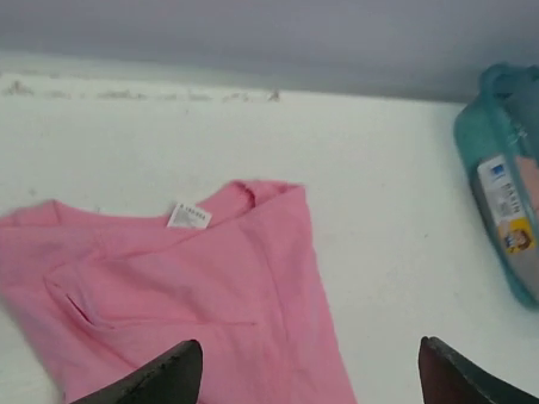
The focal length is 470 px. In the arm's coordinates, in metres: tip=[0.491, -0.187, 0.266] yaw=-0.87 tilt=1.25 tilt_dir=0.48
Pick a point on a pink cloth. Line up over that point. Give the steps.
Pink cloth: pixel (103, 291)
Going straight down, the gripper lands at: (143, 394)
Error right in the image ≈ -0.038 m
Error up in the image ≈ 0.073 m
Image right, in the arm's axes = (cos(yaw), sin(yaw)) = (cos(-0.87), sin(-0.87)) = (0.645, -0.764)
Image up, in the arm's axes = (-sin(yaw), cos(yaw)) = (0.764, 0.645)
Move = error right × image right + error up × image up = -0.038 × (0.645, -0.764) + 0.073 × (0.764, 0.645) = (0.031, 0.076) m
Goal = tip + move = (0.491, -0.187) + (0.031, 0.076) = (0.522, -0.111) m
Distance to move = √(0.031² + 0.076²) = 0.082 m
Lined up before moving (within 0.02 m)? 0.082 ≥ 0.02, so no
